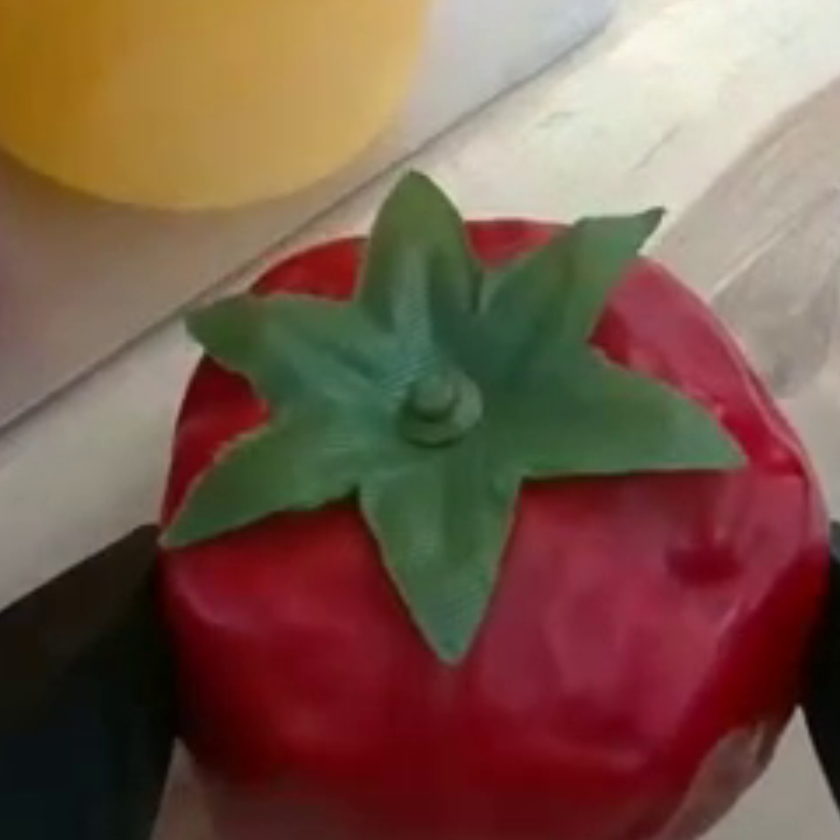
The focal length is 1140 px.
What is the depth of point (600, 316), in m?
0.097
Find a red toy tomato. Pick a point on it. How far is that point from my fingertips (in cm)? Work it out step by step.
Where the fingertips would meet: pixel (495, 566), depth ~ 11.0 cm
Red toy tomato: pixel (495, 509), depth ~ 8.2 cm
Forward = object depth - fingertip depth = 8.2 - 11.0 = -2.8 cm
Right of the fingertips ~ -0.3 cm
Down from the fingertips ~ -0.9 cm
Straight-line distance = sqrt(forward**2 + right**2 + down**2) = sqrt((-2.8)**2 + (-0.3)**2 + (-0.9)**2) = 3.0 cm
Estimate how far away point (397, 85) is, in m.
0.168
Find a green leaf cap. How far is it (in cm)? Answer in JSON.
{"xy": [439, 390], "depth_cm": 8.7}
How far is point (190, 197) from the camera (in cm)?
16.1
